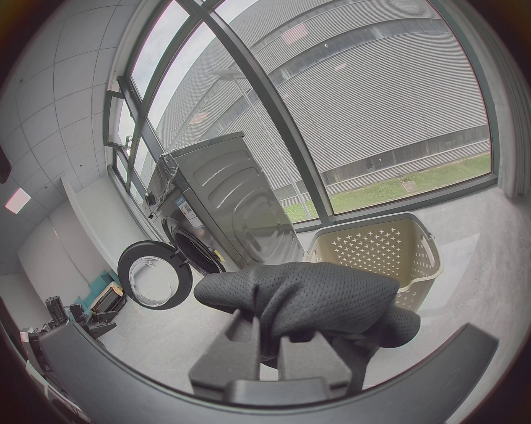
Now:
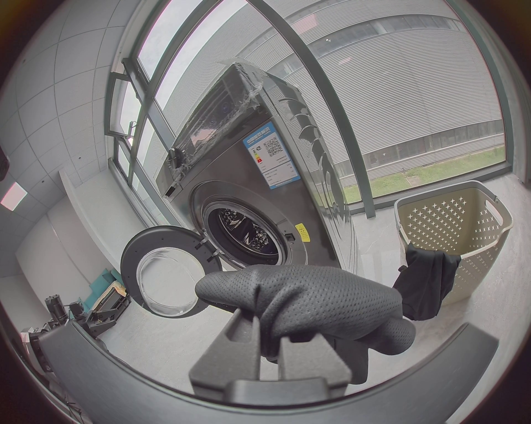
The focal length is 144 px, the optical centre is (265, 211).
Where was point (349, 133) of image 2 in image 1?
[300, 160]
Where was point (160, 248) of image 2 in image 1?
[145, 256]
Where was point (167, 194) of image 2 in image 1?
[149, 217]
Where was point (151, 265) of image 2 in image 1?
[142, 270]
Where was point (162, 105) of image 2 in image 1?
[154, 124]
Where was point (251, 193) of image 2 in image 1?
[189, 228]
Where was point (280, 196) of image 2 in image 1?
[200, 233]
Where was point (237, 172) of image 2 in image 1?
[178, 216]
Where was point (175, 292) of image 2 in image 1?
[157, 289]
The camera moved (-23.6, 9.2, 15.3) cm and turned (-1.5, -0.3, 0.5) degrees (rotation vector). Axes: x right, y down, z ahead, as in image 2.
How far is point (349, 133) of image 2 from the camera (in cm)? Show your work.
In image 1: (300, 160)
Lens distortion: too large to triangulate
Depth by eye: about 63.6 cm
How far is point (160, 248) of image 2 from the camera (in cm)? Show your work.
In image 1: (145, 256)
Lens distortion: too large to triangulate
Depth by eye: about 47.8 cm
